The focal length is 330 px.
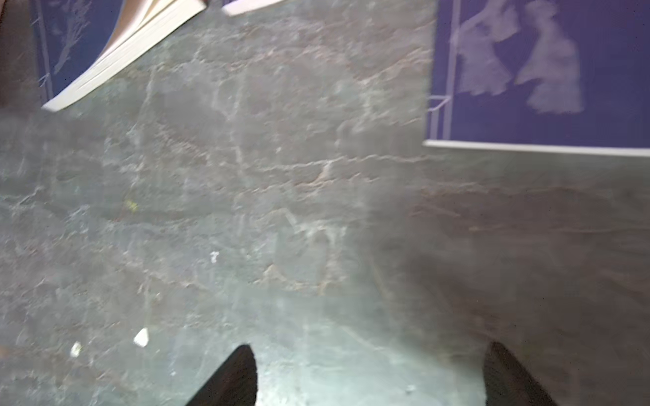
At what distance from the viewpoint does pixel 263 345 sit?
0.17 meters

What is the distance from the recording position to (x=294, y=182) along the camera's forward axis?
17.8 centimetres

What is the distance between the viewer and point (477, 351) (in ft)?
0.45

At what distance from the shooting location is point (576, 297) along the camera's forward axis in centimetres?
12.4

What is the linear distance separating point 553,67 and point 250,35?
0.17m

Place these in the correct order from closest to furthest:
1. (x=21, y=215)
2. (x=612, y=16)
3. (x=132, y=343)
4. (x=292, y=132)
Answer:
(x=612, y=16) → (x=292, y=132) → (x=132, y=343) → (x=21, y=215)

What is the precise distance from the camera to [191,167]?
0.677 ft

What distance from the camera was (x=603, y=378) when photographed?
11.8cm

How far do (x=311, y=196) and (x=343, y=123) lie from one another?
0.128 feet

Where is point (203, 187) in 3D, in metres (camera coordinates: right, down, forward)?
(-0.068, -0.009, 0.201)

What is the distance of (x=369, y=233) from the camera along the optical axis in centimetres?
15.9

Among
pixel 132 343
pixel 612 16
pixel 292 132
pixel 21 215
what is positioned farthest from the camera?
pixel 21 215

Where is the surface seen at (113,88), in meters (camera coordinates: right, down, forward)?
(-0.141, -0.073, 0.242)

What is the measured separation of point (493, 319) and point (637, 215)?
69 millimetres

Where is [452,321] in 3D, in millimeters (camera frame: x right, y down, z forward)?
(55, 47, 141)

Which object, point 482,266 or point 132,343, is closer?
point 482,266

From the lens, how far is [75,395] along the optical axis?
0.712 ft

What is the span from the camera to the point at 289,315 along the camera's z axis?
17.0 cm

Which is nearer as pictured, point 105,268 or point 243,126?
point 243,126

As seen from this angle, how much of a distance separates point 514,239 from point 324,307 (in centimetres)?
9.1

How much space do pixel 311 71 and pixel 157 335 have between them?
0.523 ft

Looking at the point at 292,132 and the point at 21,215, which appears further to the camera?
the point at 21,215

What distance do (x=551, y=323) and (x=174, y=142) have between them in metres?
0.22
